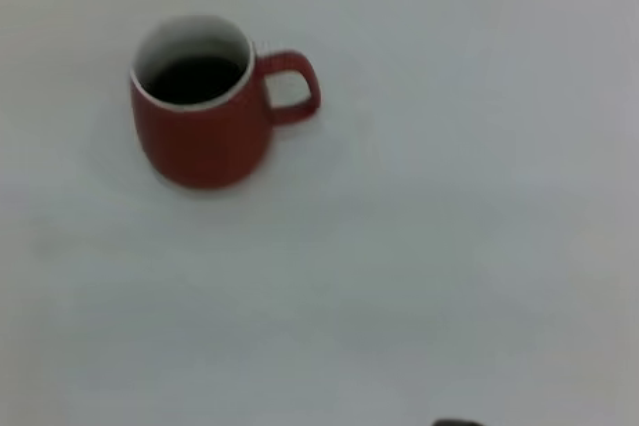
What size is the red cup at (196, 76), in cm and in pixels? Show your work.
Real span ~ 10.8 cm
Edge pixels: (155, 32), (266, 151)
Span in the image = sqrt((266 - 155)**2 + (151 - 32)**2) = 163 px
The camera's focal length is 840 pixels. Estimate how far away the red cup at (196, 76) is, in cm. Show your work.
Distance from the camera = focal length * real span / span in the image = 840 * 10.8 / 163 = 55.7 cm
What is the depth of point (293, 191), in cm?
58.5
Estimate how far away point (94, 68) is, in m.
0.65
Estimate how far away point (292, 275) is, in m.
0.55
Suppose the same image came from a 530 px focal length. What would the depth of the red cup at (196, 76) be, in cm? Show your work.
Distance from the camera = focal length * real span / span in the image = 530 * 10.8 / 163 = 35.1 cm
